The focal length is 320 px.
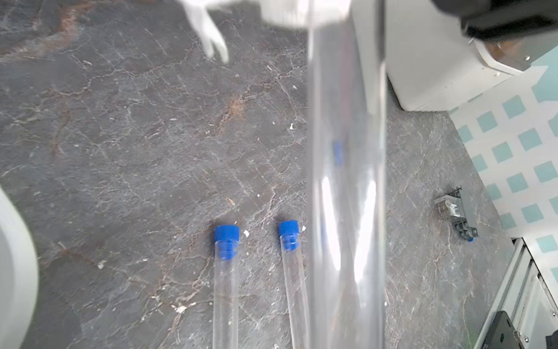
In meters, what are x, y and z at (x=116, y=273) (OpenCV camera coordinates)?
(-0.087, 0.052, 0.194)

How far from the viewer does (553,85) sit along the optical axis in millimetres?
447

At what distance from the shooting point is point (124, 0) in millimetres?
269

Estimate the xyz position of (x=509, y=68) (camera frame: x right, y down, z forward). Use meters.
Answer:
(0.306, -0.133, 0.382)

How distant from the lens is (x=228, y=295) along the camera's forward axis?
21.9cm

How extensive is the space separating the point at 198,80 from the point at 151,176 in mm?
88

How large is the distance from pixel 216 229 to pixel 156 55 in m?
0.130

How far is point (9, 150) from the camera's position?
0.195 metres

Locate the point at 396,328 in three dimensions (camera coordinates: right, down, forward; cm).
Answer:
(11.2, 13.8, 28.2)

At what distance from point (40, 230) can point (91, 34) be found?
4.99 inches

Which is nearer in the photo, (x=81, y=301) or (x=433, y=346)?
(x=81, y=301)

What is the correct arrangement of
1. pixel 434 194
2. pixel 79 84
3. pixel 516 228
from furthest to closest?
pixel 516 228, pixel 434 194, pixel 79 84

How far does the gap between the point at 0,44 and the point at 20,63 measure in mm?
12

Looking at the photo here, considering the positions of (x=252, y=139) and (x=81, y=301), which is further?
(x=252, y=139)

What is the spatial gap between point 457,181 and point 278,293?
370 mm

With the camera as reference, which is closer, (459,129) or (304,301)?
(304,301)

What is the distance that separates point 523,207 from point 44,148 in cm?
65.7

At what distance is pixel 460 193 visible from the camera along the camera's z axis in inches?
16.39

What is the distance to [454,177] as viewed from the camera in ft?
1.523

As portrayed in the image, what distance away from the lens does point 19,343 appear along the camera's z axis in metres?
0.116

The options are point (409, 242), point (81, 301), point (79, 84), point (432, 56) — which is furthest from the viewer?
point (432, 56)

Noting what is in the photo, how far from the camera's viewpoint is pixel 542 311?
1.518ft

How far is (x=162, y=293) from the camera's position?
201 mm
